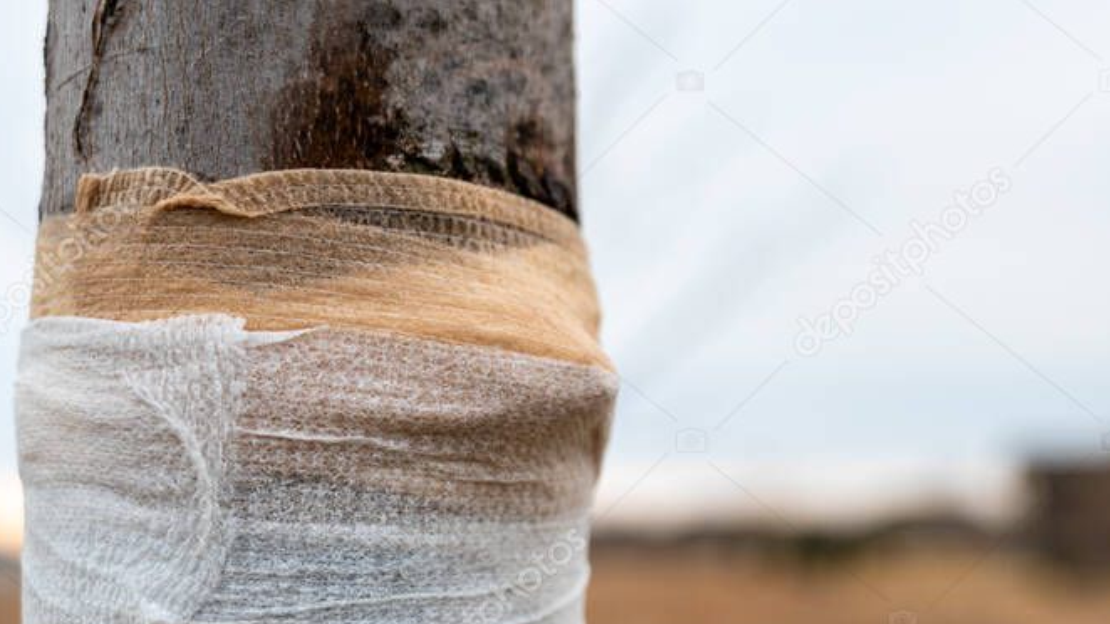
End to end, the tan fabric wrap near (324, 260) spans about 13 centimeters.
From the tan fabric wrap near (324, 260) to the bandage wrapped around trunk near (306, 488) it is 5 centimeters.
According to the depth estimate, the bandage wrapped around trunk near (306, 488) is 51 centimeters from the camera.
